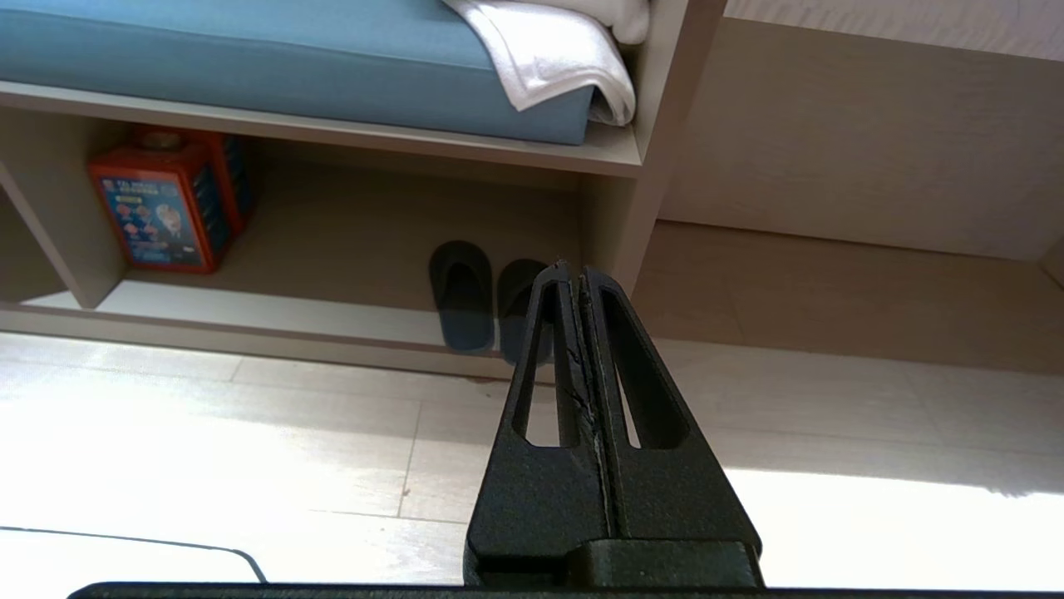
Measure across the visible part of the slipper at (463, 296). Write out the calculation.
Real size ~ 9.7 cm
Edges: (435, 298), (491, 295)
Apparent size = sqrt((491 - 435)**2 + (298 - 295)**2) = 56 px
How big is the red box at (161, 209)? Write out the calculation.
Real size ~ 19.7 cm
Edges: (146, 149), (178, 270)
Apparent size = sqrt((178 - 146)**2 + (270 - 149)**2) = 125 px
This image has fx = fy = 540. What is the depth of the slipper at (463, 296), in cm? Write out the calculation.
Depth = focal length * real size / apparent size = 540 * 9.7 / 56 = 93.5 cm
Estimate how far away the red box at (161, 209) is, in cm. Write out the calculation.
Depth = focal length * real size / apparent size = 540 * 19.7 / 125 = 85.1 cm
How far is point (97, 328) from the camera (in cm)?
85.9
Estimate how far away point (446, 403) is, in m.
0.87
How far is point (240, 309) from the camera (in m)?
0.87
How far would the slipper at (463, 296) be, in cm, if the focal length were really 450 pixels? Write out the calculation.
Depth = focal length * real size / apparent size = 450 * 9.7 / 56 = 77.9 cm
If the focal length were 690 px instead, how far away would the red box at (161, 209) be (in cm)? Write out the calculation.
Depth = focal length * real size / apparent size = 690 * 19.7 / 125 = 108.7 cm
